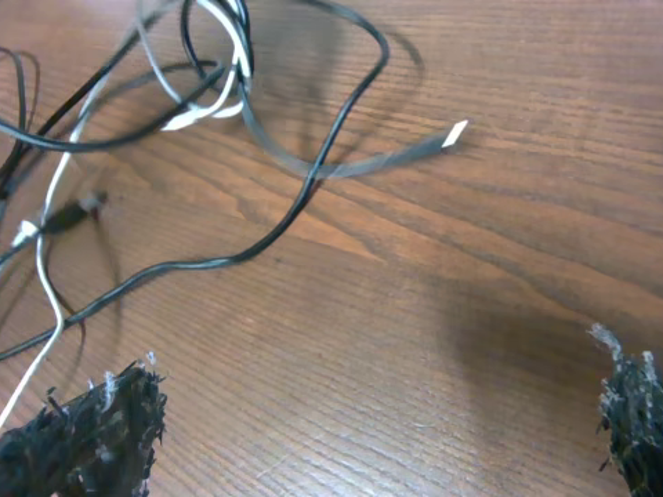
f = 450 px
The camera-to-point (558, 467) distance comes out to 16.2 cm.
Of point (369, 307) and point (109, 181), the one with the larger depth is point (109, 181).
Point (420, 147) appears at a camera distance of 24.8 cm.
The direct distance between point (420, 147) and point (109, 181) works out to 23.3 cm.
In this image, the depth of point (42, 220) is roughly 35.5 cm.
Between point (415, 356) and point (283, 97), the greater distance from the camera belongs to point (283, 97).
